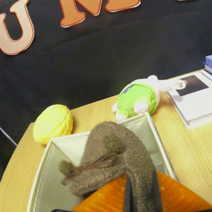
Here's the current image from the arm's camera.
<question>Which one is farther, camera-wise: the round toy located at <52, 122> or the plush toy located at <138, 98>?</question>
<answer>My answer is the round toy.</answer>
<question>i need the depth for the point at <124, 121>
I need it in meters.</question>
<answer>Looks like 0.261 m.</answer>
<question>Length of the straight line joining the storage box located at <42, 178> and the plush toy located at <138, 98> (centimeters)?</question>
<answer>31.0 cm</answer>
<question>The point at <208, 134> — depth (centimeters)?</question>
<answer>I'd estimate 32.9 cm.</answer>
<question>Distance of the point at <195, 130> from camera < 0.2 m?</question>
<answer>no</answer>
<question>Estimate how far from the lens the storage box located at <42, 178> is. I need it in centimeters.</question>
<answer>Roughly 21.2 cm.</answer>
